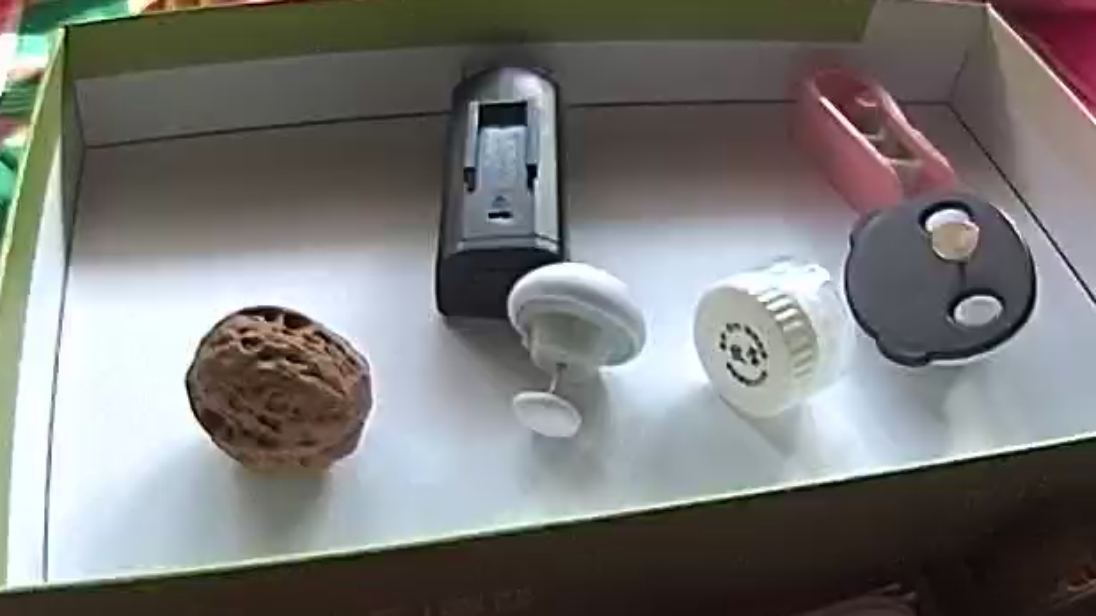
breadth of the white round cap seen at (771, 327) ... 29 mm.
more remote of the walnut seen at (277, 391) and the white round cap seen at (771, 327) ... The white round cap.
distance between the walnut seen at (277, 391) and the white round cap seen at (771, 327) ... 87 mm.
